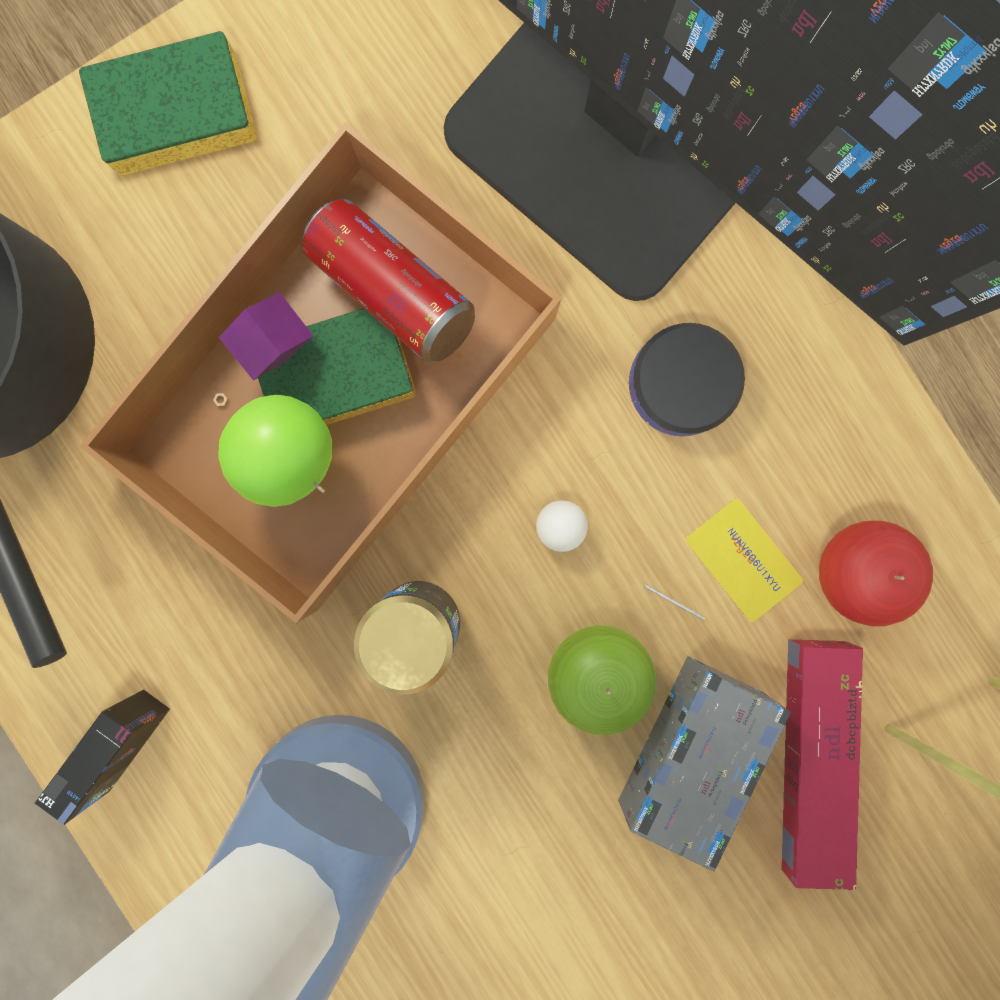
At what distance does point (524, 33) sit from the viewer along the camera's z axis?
27.91 inches

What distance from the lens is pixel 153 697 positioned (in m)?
0.714

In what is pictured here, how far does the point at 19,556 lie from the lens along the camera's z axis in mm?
592

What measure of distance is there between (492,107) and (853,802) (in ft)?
1.983

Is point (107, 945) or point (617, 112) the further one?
point (107, 945)

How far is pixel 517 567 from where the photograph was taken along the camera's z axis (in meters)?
0.717

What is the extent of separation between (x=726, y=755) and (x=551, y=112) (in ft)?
1.667

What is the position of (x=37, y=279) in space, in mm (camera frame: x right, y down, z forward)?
(-325, -155, 632)

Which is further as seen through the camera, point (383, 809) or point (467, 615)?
point (467, 615)

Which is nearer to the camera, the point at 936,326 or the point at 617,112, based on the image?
the point at 936,326

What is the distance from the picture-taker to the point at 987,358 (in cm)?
132.8

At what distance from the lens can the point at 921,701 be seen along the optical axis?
2.352 ft

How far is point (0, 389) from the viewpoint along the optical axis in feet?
1.985

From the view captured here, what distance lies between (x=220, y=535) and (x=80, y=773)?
19.4 centimetres

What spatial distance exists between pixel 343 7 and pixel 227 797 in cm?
63.8

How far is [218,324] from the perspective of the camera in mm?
690

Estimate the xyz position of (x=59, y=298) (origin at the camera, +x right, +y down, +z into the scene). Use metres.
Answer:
(-0.324, -0.148, 0.662)
